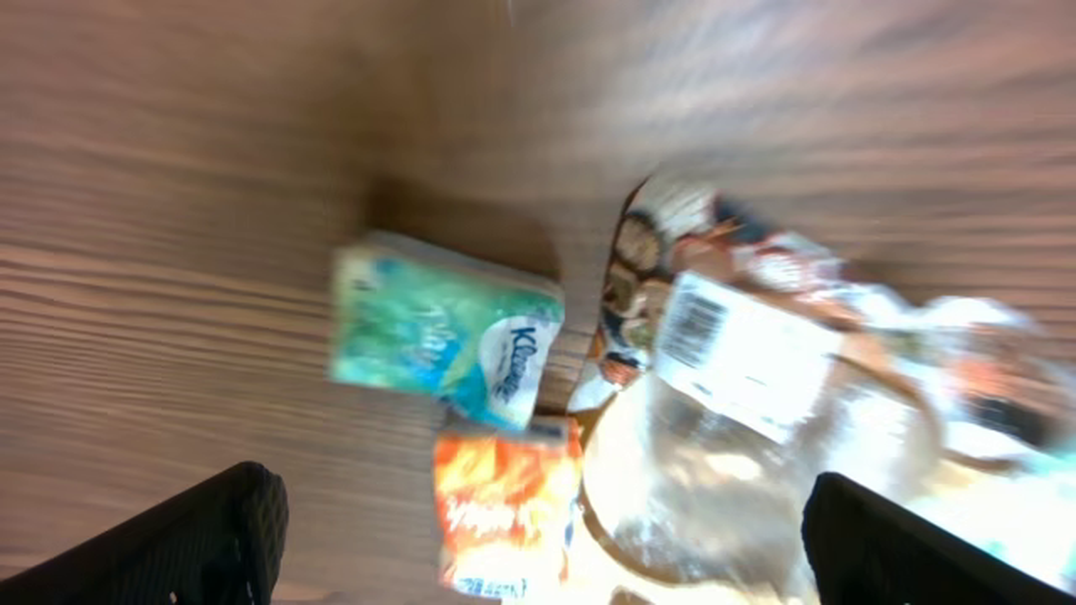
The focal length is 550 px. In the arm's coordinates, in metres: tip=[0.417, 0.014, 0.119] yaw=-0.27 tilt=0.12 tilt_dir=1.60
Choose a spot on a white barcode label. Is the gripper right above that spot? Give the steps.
White barcode label: pixel (745, 355)
Going straight down, the gripper lands at: (547, 318)
Offset right in the image ≈ 0.063 m
Offset up in the image ≈ -0.009 m
Image right, in the arm's axes = (cos(yaw), sin(yaw)) = (cos(-0.27), sin(-0.27)) = (0.964, -0.267)
Image up, in the arm's axes = (-sin(yaw), cos(yaw)) = (0.267, 0.964)
Move = offset right * image right + offset up * image up = 0.063 * (0.964, -0.267) + (-0.009) * (0.267, 0.964) = (0.058, -0.025) m
New position = tip + move = (0.417, 0.014) + (0.058, -0.025) = (0.475, -0.011) m
Distance to move = sqrt(0.058^2 + (-0.025)^2) = 0.063 m
Lined up (within 0.02 m)? 0.063 >= 0.02, so no
